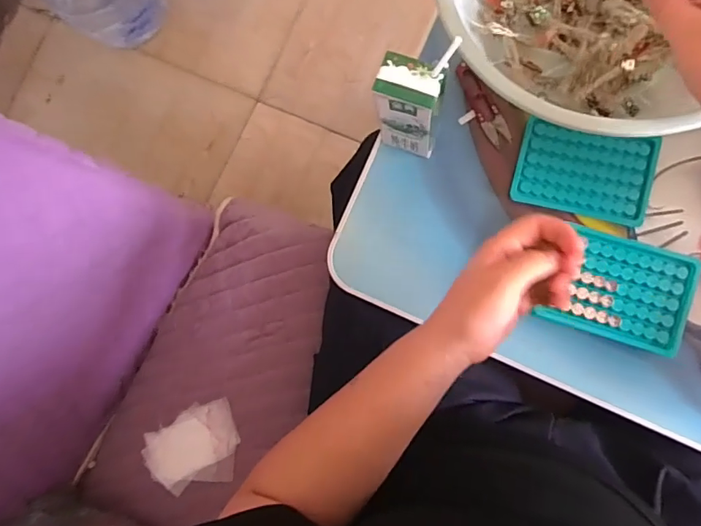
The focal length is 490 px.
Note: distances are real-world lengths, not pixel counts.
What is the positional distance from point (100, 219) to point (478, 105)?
41.6 cm

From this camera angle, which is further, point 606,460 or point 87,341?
point 87,341

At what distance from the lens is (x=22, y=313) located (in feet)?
1.524

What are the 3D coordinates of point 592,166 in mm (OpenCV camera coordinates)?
(247, -99, 497)

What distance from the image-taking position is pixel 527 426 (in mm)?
482

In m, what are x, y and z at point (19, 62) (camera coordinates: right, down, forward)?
(-0.802, -0.487, 1.177)

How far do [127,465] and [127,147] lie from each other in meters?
0.776

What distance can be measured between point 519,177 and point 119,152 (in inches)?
37.23

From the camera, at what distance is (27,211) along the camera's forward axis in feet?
1.399

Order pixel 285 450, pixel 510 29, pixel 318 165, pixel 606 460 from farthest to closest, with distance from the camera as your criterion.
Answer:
pixel 318 165
pixel 510 29
pixel 606 460
pixel 285 450

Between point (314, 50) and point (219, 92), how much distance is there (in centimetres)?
25.6

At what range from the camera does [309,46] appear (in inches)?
43.03

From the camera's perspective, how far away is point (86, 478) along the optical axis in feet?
2.001

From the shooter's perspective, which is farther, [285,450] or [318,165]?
[318,165]

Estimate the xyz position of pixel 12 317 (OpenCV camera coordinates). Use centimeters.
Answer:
(-31.8, 5.1, 45.6)

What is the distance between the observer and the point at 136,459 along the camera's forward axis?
583mm

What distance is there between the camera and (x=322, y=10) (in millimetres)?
1104

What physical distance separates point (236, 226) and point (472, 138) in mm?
316

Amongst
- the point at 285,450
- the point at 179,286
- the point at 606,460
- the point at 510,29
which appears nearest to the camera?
the point at 285,450

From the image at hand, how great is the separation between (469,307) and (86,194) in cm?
37.8

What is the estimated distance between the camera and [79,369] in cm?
53.9

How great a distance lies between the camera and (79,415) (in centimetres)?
56.4

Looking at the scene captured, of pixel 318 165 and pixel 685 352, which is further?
pixel 318 165
